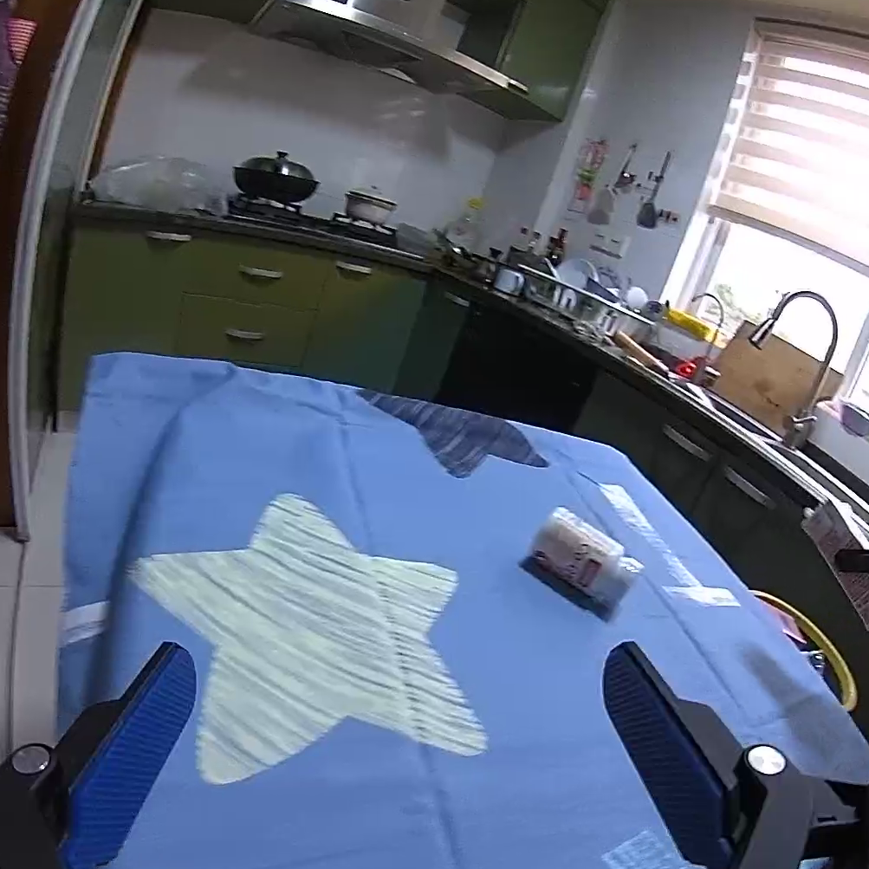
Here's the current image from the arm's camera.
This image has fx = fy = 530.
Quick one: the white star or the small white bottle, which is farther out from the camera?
the small white bottle

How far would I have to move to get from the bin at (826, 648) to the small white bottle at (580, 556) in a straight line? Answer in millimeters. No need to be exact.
about 543 mm

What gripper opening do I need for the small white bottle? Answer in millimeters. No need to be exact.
about 46 mm

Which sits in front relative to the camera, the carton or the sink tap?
the carton

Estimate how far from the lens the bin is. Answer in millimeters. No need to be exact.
about 563 mm

